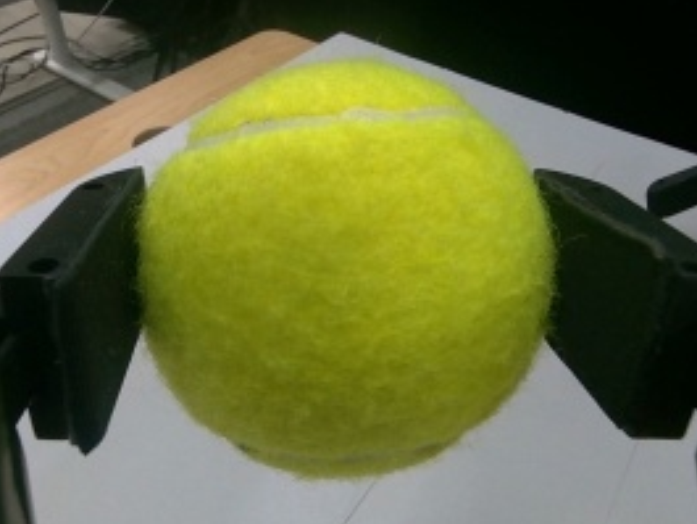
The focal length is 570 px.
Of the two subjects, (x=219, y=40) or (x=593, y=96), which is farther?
(x=219, y=40)

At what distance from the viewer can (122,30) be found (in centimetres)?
215.8

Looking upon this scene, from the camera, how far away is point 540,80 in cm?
112.0

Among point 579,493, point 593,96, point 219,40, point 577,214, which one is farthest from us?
point 219,40

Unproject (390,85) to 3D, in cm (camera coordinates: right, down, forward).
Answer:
(0.6, -2.8, 9.1)

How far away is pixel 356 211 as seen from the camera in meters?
0.078

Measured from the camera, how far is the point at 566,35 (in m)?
1.037

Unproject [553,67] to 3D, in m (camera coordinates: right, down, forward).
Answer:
(0.377, -0.361, 1.087)

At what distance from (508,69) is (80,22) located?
5.930ft

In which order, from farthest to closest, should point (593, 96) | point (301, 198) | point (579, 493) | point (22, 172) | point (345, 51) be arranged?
point (593, 96) > point (345, 51) > point (22, 172) > point (579, 493) > point (301, 198)

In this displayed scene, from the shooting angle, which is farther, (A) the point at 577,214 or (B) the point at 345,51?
(B) the point at 345,51

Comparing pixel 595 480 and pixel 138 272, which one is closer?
pixel 138 272

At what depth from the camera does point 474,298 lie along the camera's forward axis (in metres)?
0.082

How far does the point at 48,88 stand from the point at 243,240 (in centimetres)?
210.0

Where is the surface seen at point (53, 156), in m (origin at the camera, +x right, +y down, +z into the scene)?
(-0.251, -0.090, 0.464)

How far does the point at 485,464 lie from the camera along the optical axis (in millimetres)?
283

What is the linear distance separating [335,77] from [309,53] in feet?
1.749

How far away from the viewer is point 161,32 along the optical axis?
186.0 cm

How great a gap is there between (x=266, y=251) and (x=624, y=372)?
0.185 feet

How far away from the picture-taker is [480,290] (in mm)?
83

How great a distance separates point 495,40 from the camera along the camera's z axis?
118.1cm

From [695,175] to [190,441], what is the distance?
317mm
